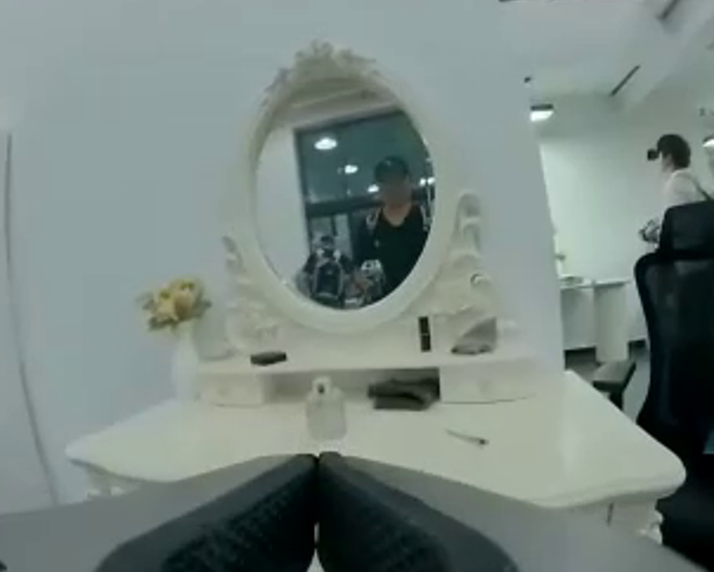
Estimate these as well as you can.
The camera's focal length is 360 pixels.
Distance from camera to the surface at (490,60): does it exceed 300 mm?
yep
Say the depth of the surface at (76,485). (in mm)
1213 mm
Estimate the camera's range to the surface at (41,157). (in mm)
1097 mm
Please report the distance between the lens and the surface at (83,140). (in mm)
1043 mm
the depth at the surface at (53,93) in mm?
1058 mm
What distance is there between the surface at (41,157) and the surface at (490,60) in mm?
1664 mm
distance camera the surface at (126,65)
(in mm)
978 mm
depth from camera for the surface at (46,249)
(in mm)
1123 mm
